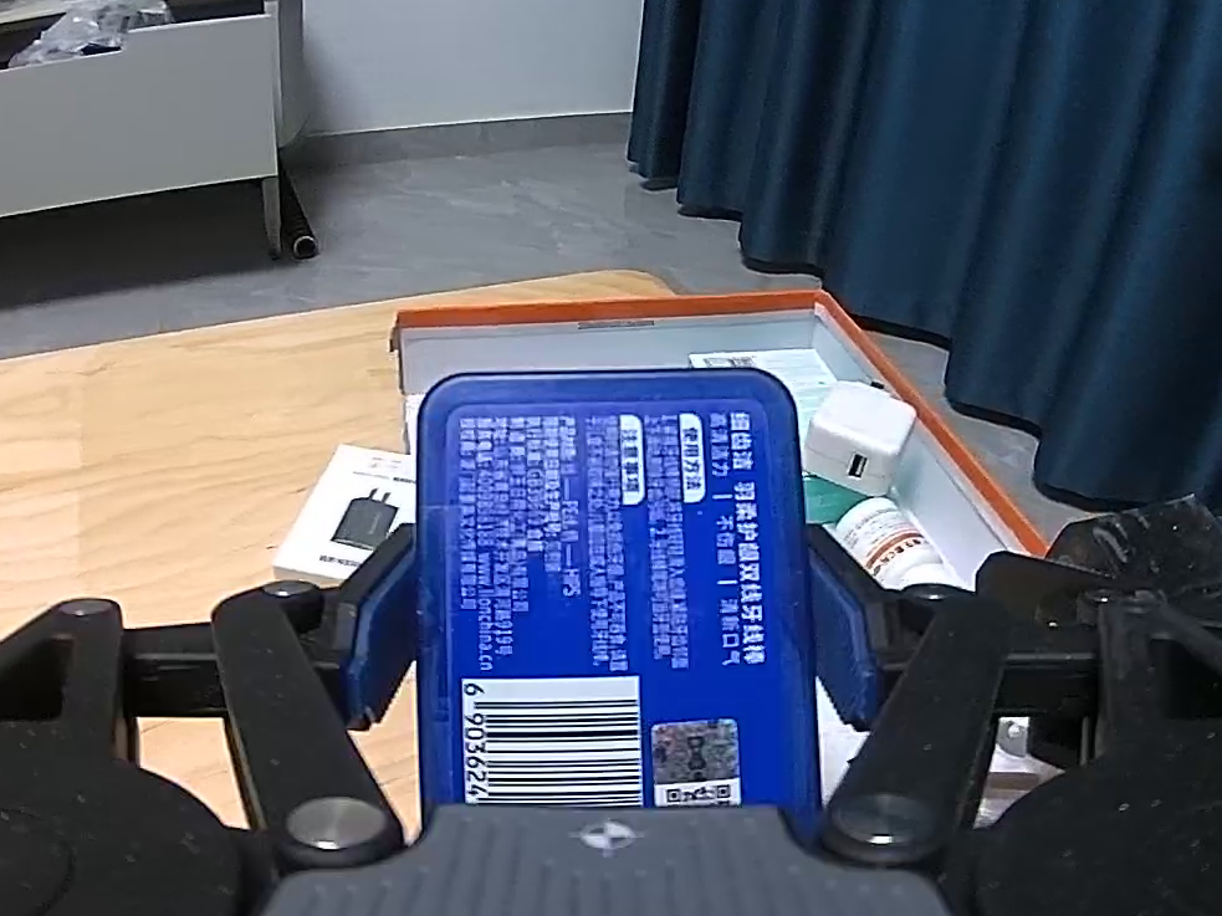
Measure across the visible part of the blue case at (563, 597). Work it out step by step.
Actual size ≈ 5.4 cm
Edge pixels: (419, 597), (806, 597)
Apparent size = 806 − 419 = 387 px
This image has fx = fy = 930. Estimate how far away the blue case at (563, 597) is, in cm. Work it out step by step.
Depth = focal length × actual size / apparent size = 930 × 5.4 / 387 = 13.0 cm
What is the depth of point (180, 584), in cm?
32.1
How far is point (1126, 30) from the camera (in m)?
0.905
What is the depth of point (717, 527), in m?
0.129
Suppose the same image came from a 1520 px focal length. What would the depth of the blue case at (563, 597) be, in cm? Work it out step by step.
Depth = focal length × actual size / apparent size = 1520 × 5.4 / 387 = 21.2 cm
